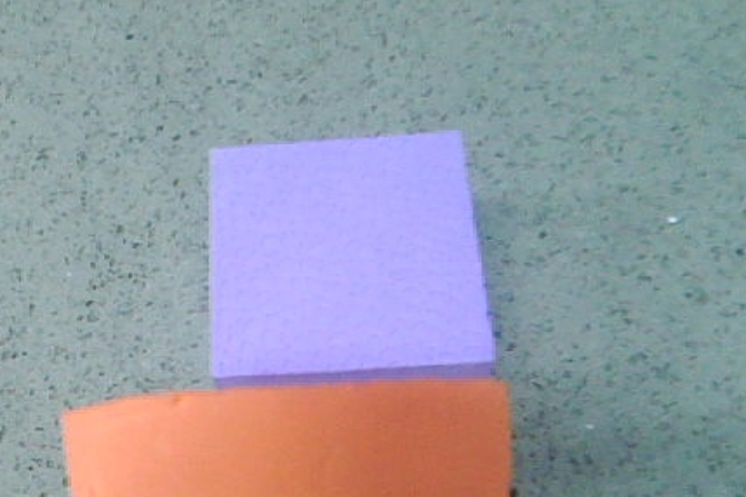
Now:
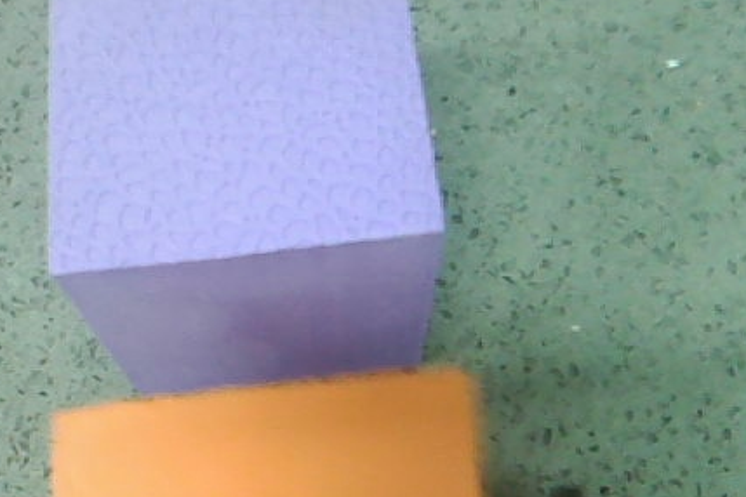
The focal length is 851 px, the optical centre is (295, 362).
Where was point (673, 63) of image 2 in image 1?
[673, 219]
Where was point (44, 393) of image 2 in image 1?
hidden
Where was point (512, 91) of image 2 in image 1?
[543, 234]
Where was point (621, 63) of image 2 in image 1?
[631, 217]
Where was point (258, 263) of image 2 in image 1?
[362, 373]
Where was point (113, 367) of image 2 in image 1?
hidden
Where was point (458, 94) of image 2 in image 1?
[499, 235]
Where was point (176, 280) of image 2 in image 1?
[300, 382]
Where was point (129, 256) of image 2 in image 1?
[271, 364]
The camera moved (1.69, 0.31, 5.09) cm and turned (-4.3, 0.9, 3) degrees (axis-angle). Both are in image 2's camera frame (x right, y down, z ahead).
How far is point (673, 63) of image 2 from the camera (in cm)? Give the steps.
Match in image 1: (673, 219)
Lens distortion: small
Corrected for the turn = (673, 219) rotated by (4.3, -0.9, -3) degrees = (653, 134)
Parallax in y = 134 - 63 = 71 px
Pixels from centre = 134 - 362 = -228 px
Depth = (focal length × move down - pixels from centre × move ahead) / parallax = (851 × 0.31 - (-228) × 5.09) / 71 = (263.81 - (-1160.52)) / 71 = 1424.33 / 71 = 20.1 cm
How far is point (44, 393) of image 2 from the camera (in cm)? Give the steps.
Match in image 1: hidden, so can't triangulate
Depth ≈ 18.6 cm
